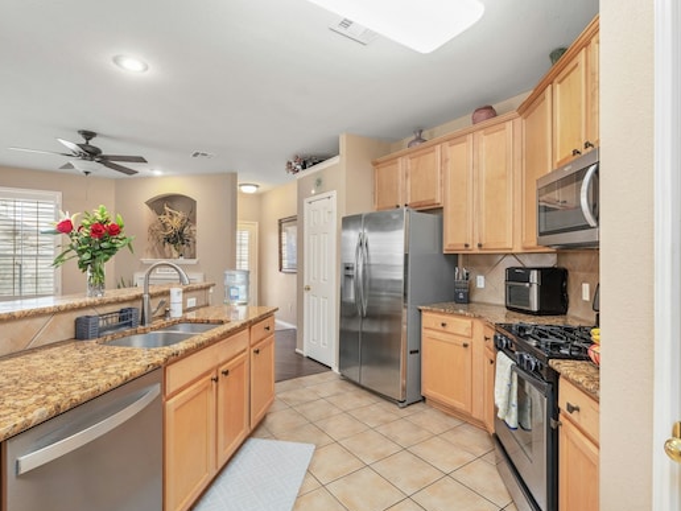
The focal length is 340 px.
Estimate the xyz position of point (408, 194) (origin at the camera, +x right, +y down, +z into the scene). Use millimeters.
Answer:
(681, -619, 3453)

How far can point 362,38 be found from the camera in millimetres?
2060

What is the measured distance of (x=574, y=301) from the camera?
2.44m

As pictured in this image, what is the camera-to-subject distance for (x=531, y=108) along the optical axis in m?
2.42

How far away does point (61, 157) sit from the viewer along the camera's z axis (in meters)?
4.41

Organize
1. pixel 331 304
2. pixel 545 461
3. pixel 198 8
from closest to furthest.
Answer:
pixel 545 461 < pixel 198 8 < pixel 331 304

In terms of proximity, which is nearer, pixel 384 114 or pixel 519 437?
pixel 519 437

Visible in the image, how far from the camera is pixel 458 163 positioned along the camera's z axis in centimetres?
301

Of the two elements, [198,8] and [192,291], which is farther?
[192,291]

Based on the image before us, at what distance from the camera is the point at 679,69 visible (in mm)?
766

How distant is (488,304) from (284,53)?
2609mm

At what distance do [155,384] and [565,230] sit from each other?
2086 millimetres

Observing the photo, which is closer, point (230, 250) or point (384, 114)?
point (384, 114)

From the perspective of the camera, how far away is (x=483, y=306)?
296 centimetres

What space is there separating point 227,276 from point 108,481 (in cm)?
274

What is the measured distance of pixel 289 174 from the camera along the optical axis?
5.63 metres

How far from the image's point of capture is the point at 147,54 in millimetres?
2200

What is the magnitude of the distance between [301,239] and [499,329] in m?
2.91

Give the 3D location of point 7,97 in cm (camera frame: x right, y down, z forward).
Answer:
(-283, -135, 274)

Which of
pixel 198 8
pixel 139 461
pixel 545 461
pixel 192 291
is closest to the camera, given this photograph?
pixel 139 461

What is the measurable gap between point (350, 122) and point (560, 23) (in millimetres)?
1858

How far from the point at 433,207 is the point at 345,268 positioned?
3.52 feet

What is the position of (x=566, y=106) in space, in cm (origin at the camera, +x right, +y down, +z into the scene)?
(126, -84, 194)
